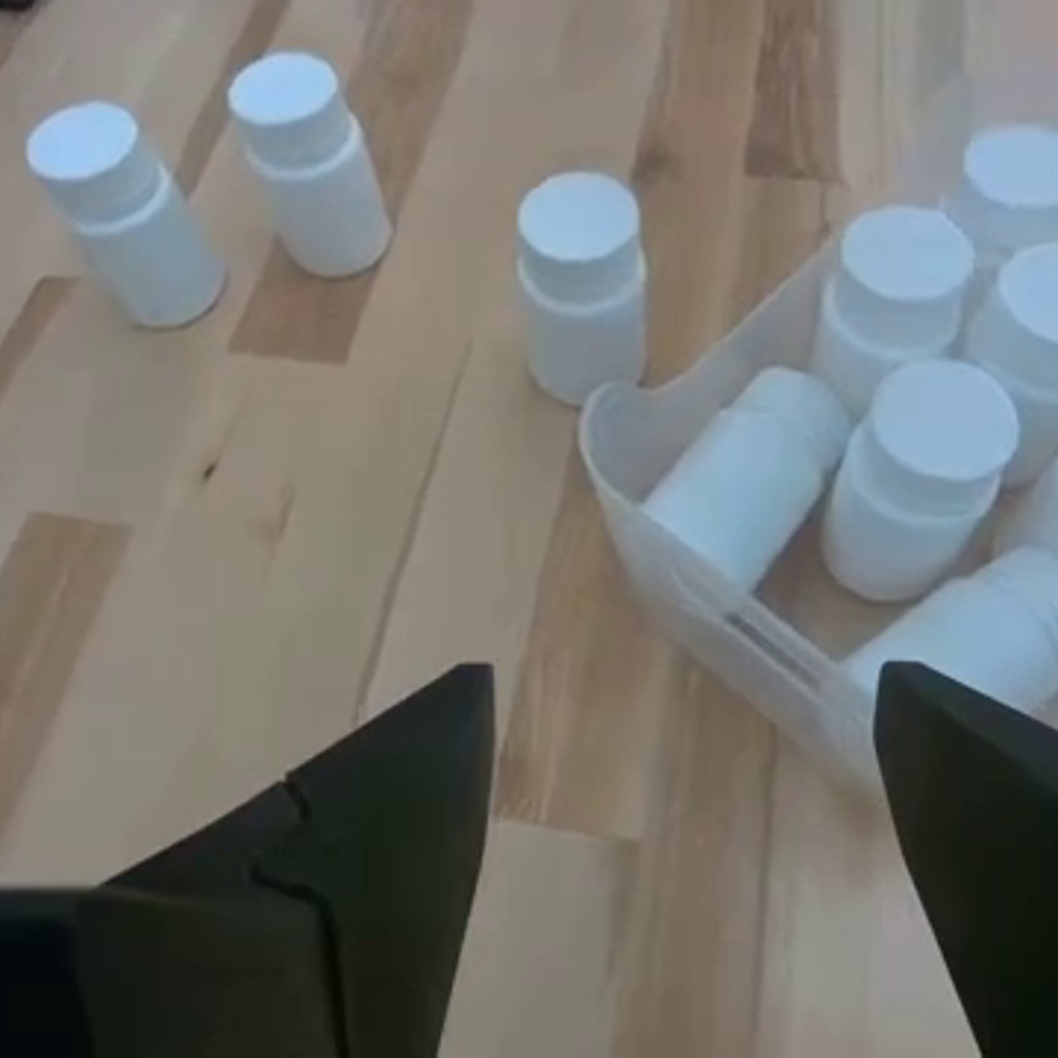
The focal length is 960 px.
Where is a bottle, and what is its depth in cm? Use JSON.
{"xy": [101, 171], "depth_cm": 29.7}
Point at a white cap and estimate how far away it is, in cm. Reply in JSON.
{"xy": [577, 218], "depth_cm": 27.8}
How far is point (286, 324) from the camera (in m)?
0.355
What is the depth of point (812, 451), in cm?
27.7
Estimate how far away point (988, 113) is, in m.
0.393
